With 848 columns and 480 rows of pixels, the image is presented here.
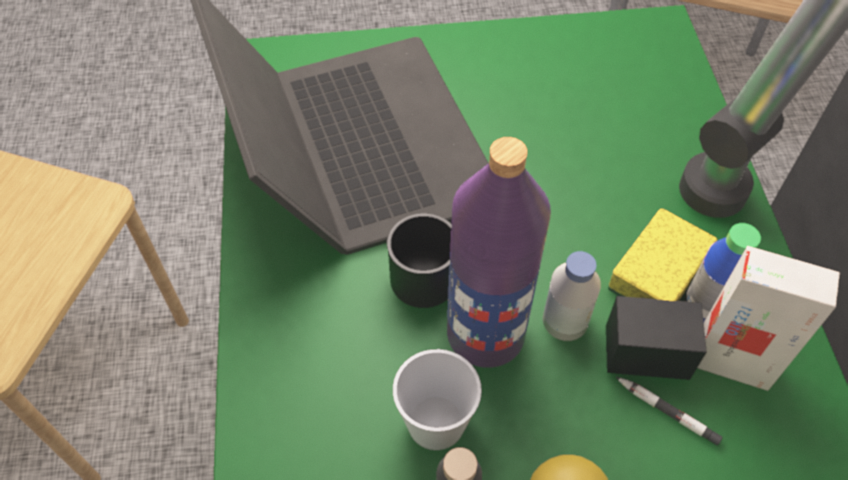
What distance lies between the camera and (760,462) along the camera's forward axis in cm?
85.4

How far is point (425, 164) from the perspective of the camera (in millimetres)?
1061

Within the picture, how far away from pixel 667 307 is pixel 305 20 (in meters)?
1.829

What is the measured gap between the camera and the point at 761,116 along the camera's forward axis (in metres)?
0.892

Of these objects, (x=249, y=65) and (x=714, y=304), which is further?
(x=249, y=65)

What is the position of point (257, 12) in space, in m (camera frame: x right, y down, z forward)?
(-0.492, -0.672, 2.472)

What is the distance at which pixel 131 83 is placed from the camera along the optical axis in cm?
230.8

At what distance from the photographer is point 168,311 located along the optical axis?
190.1 cm

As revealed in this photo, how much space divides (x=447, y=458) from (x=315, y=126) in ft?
1.668

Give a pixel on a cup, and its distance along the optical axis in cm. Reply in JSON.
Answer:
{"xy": [436, 397], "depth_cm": 89.0}

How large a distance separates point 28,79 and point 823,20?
2.144 metres

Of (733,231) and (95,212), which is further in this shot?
(95,212)

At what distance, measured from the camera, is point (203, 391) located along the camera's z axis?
1790 millimetres

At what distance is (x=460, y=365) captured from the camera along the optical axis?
83.3 cm

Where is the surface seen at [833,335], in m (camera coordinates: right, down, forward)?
(0.756, 0.176, 1.545)

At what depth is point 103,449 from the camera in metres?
1.718

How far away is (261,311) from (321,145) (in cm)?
24.3

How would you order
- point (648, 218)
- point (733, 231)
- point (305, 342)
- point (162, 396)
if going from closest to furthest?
1. point (733, 231)
2. point (305, 342)
3. point (648, 218)
4. point (162, 396)
